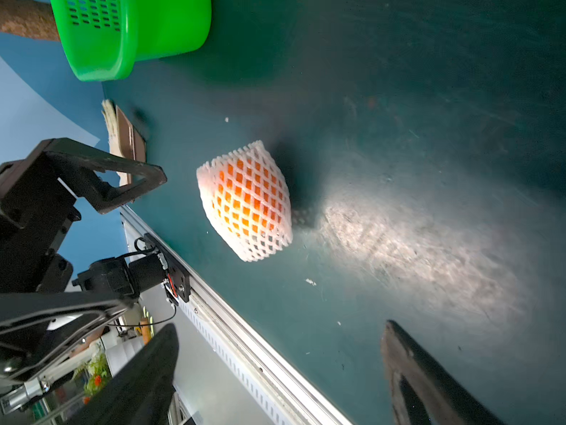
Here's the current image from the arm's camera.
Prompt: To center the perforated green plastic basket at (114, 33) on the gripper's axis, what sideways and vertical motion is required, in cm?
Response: 22.5 cm to the left, 13.5 cm up

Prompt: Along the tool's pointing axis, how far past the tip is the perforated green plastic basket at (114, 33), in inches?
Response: 13.1 in

